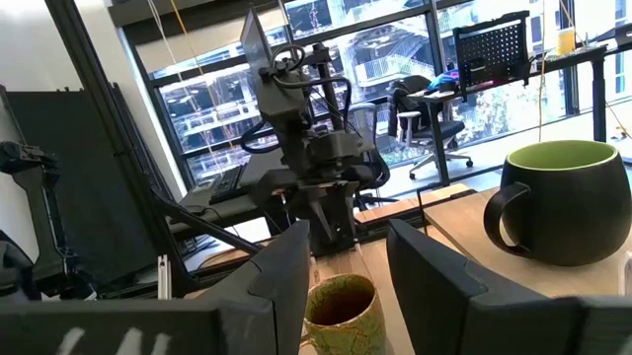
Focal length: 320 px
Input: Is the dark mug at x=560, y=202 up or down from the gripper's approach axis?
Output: down
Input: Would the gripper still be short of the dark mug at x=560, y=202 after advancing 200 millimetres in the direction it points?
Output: no
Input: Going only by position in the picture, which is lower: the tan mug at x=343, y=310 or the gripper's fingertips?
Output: the tan mug at x=343, y=310
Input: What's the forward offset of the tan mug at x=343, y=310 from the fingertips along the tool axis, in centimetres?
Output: 26.5
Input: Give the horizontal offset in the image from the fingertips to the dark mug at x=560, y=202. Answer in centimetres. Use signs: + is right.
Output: +19.8
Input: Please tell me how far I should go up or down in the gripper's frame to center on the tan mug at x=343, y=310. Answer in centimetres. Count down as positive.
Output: +28.3
